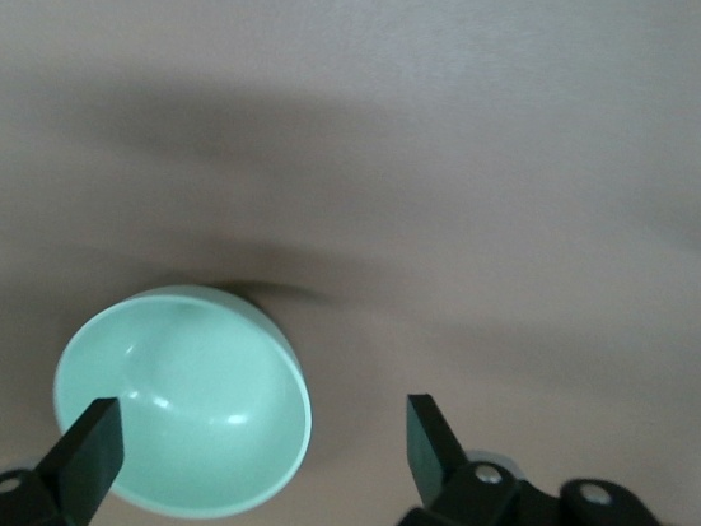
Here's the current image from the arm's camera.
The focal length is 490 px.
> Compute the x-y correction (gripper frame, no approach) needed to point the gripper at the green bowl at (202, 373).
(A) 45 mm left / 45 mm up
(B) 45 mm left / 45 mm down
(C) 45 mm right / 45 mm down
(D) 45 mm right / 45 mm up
(B) 45 mm left / 45 mm down
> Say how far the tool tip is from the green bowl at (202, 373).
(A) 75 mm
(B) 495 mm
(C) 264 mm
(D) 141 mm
(D) 141 mm
